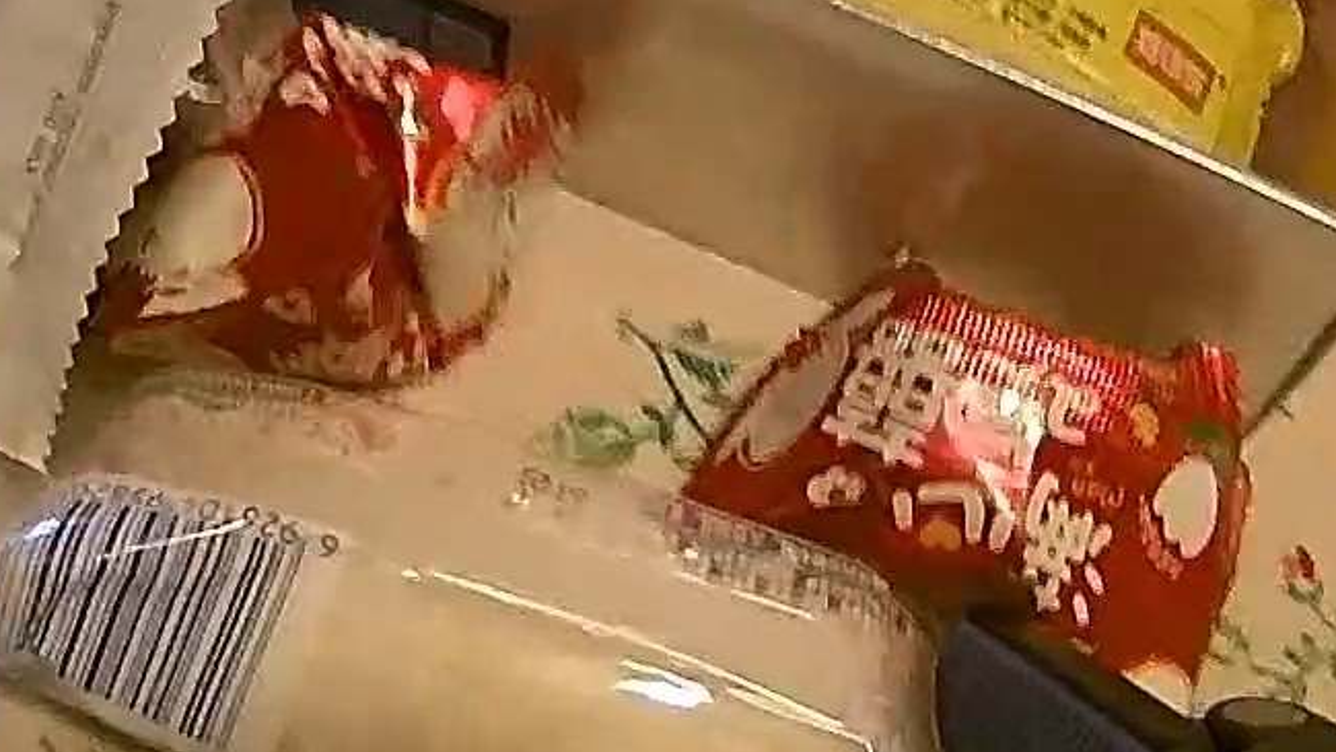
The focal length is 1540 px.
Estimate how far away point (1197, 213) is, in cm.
16.2
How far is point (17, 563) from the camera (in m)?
0.137
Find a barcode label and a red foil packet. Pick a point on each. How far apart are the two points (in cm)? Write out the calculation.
Barcode label: at (141, 598), depth ≈ 13.6 cm
Red foil packet: at (999, 458), depth ≈ 14.6 cm
Offset across the image ≈ 8.4 cm
Depth offset = 14.6 - 13.6 = 1.0 cm
Straight-line distance = √(offset across the image² + depth offset²) = √(8.4² + 1.0²) = 8.5 cm
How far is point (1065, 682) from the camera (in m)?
0.106
